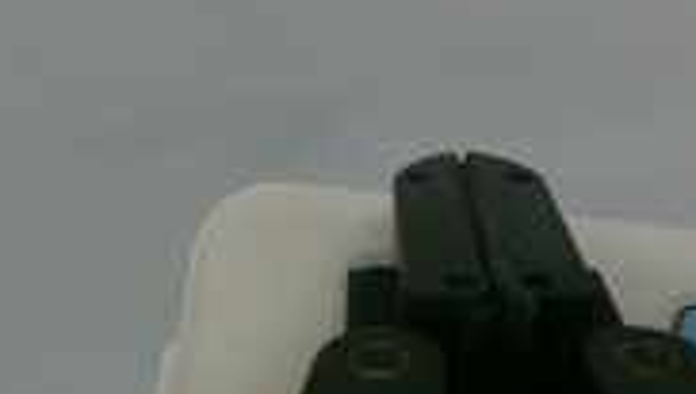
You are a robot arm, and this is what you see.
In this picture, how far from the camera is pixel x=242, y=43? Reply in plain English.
About 5.9 in.
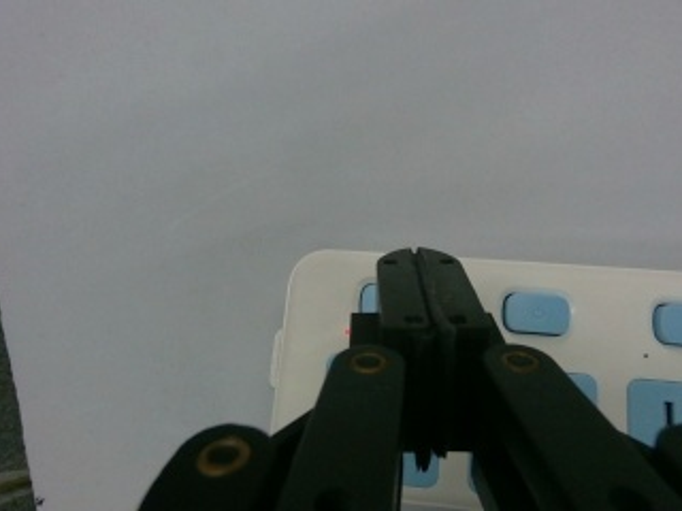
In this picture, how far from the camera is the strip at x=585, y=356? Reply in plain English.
About 4.9 in.
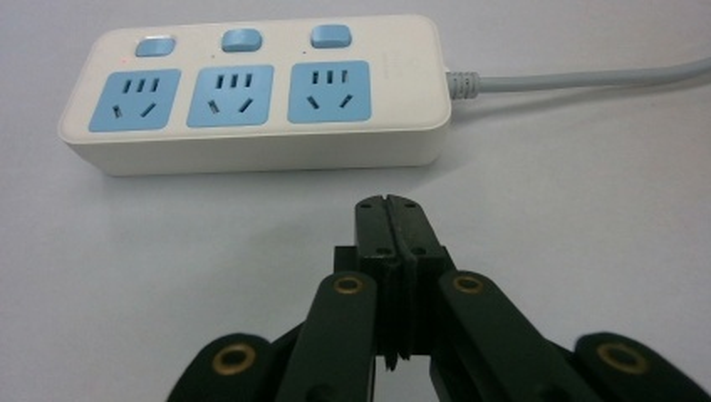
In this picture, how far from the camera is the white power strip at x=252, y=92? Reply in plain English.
About 6.1 in.
